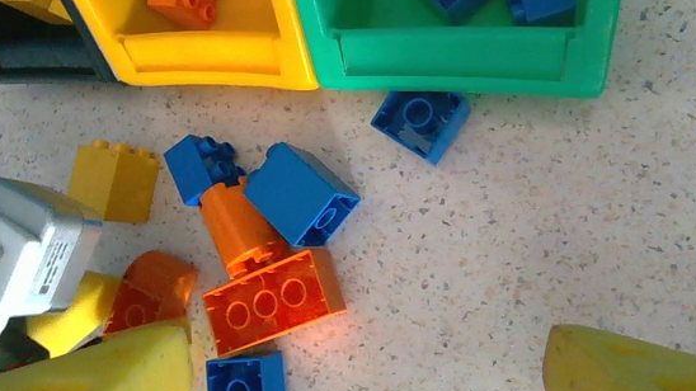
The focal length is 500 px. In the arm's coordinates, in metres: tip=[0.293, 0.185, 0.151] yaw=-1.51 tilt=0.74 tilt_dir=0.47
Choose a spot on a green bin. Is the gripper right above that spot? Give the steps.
Green bin: pixel (459, 55)
Spot straight below the gripper: (473, 304)
Error right in the picture ≈ 0.006 m, ignoring height (the point only appears left of the landing spot because of the viewpoint)
Error up in the picture ≈ 0.099 m
Picture right, in the arm's axes = (cos(yaw), sin(yaw)) = (cos(-1.51), sin(-1.51)) = (0.061, -0.998)
Picture up, in the arm's axes = (-sin(yaw), cos(yaw)) = (0.998, 0.061)
Move = error right × picture right + error up × picture up = 0.006 × (0.061, -0.998) + 0.099 × (0.998, 0.061) = (0.099, 0.000) m
Goal = tip + move = (0.293, 0.185) + (0.099, 0.000) = (0.392, 0.185) m
Distance to move = √(0.099² + 0.000²) = 0.099 m
Lined up (within 0.02 m)? 0.099 ≥ 0.02, so no
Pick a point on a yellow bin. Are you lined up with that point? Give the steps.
Yellow bin: pixel (205, 60)
Spot straight below the gripper: (473, 304)
Error right in the picture ≈ -0.118 m
Error up in the picture ≈ 0.117 m
Picture right, in the arm's axes = (cos(yaw), sin(yaw)) = (cos(-1.51), sin(-1.51)) = (0.061, -0.998)
Picture up, in the arm's axes = (-sin(yaw), cos(yaw)) = (0.998, 0.061)
Move = error right × picture right + error up × picture up = -0.118 × (0.061, -0.998) + 0.117 × (0.998, 0.061) = (0.110, 0.125) m
Goal = tip + move = (0.293, 0.185) + (0.110, 0.125) = (0.403, 0.310) m
Distance to move = √(0.110² + 0.125²) = 0.167 m
Lined up (within 0.02 m)? 0.167 ≥ 0.02, so no
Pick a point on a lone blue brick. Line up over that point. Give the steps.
Lone blue brick: pixel (422, 121)
Spot straight below the gripper: (473, 304)
Error right in the picture ≈ -0.015 m
Error up in the picture ≈ 0.080 m
Picture right, in the arm's axes = (cos(yaw), sin(yaw)) = (cos(-1.51), sin(-1.51)) = (0.061, -0.998)
Picture up, in the arm's axes = (-sin(yaw), cos(yaw)) = (0.998, 0.061)
Move = error right × picture right + error up × picture up = -0.015 × (0.061, -0.998) + 0.080 × (0.998, 0.061) = (0.079, 0.020) m
Goal = tip + move = (0.293, 0.185) + (0.079, 0.020) = (0.372, 0.205) m
Distance to move = √(0.079² + 0.020²) = 0.081 m
Lined up to begin with (within 0.02 m)? 0.081 ≥ 0.02, so no
